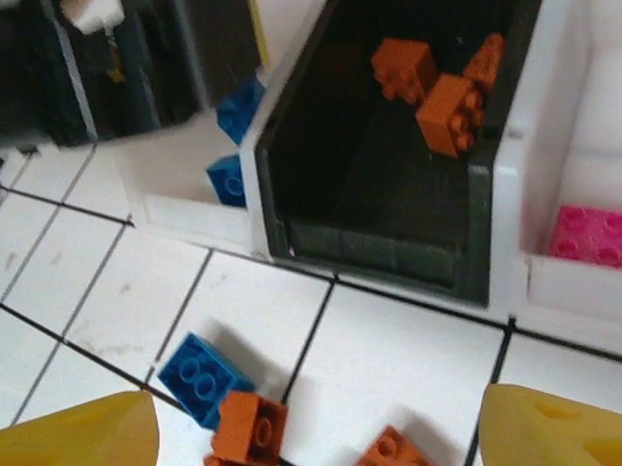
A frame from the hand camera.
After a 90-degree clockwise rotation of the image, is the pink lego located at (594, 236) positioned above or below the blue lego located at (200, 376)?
below
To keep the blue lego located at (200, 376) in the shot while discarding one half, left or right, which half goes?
right
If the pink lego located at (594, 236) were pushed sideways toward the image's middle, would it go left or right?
left
